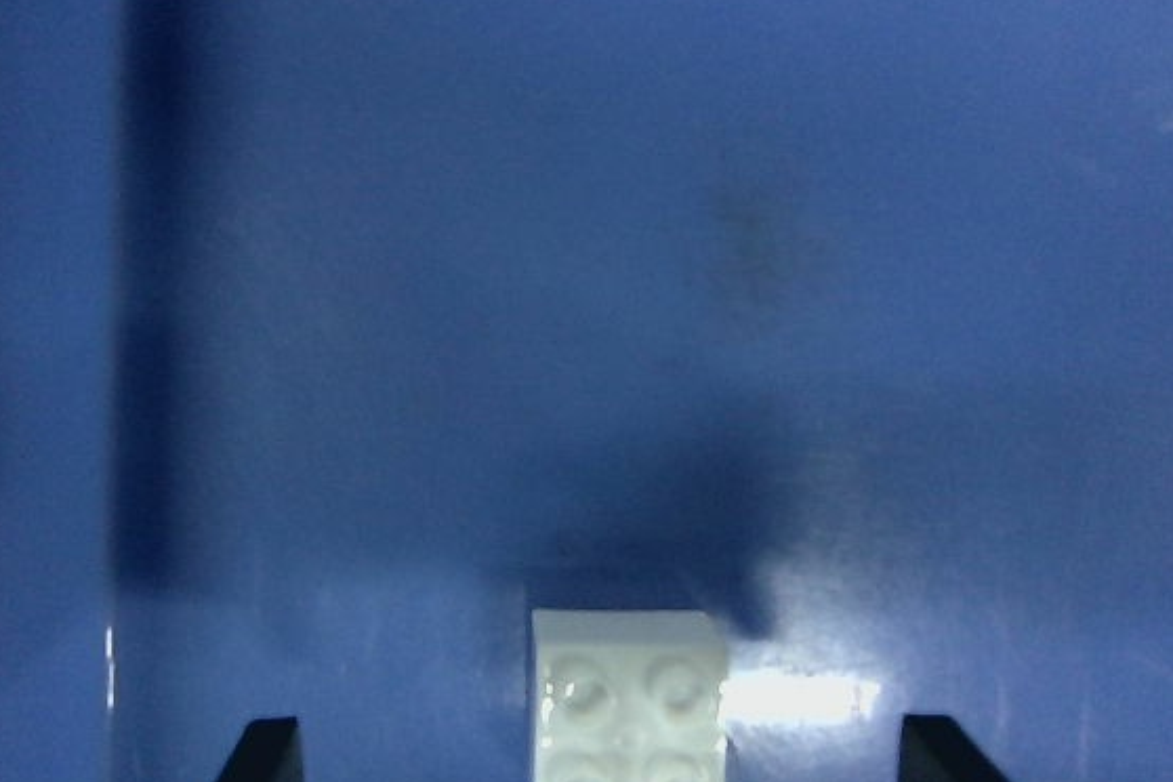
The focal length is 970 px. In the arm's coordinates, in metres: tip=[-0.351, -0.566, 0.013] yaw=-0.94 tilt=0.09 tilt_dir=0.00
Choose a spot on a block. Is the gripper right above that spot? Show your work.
Block: at (629, 732)
Where the gripper would land: (604, 727)
Offset right in the picture: about 0.004 m
Offset up in the picture: about -0.001 m
Picture right, in the arm's axes = (cos(yaw), sin(yaw)) = (cos(-0.94), sin(-0.94)) = (0.590, -0.808)
Picture up, in the arm's axes = (-sin(yaw), cos(yaw)) = (0.808, 0.590)
Move = offset right * picture right + offset up * picture up = 0.004 * (0.590, -0.808) + (-0.001) * (0.808, 0.590) = (0.002, -0.004) m
Target = tip + move = (-0.351, -0.566) + (0.002, -0.004) = (-0.349, -0.570) m
Distance to move = sqrt(0.002^2 + (-0.004)^2) = 0.004 m
Lined up (within 0.02 m)? 0.004 < 0.02, so yes
